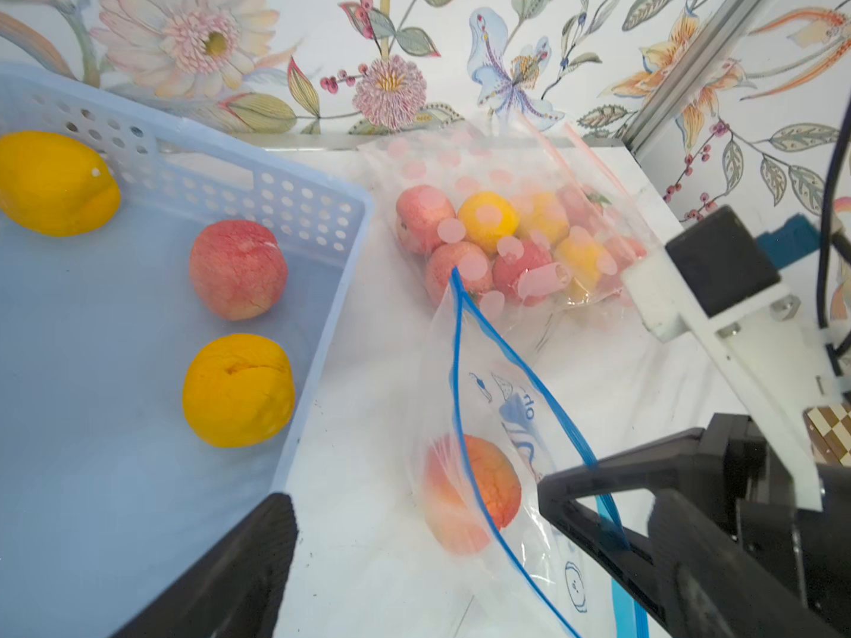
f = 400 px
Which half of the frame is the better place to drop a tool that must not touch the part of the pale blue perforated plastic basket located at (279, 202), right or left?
right
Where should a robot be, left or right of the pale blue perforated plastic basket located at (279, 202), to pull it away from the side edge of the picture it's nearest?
right
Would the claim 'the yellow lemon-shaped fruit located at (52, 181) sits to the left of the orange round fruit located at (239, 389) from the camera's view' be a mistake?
no
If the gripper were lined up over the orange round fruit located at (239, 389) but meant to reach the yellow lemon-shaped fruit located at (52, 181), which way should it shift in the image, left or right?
left
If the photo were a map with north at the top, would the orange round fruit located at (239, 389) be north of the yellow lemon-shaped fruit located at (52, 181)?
no
